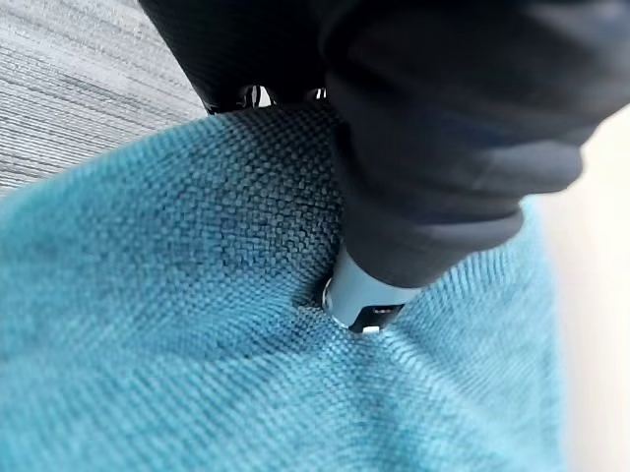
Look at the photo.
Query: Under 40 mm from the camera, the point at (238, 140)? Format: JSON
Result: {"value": false}
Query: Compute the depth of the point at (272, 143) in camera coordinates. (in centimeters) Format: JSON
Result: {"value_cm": 9}
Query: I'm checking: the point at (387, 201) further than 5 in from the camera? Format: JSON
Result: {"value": false}
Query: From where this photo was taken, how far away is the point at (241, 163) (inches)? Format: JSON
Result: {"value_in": 4}
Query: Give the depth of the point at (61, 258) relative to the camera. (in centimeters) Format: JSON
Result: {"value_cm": 9}
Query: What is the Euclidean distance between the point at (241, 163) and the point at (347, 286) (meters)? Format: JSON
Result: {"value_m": 0.05}
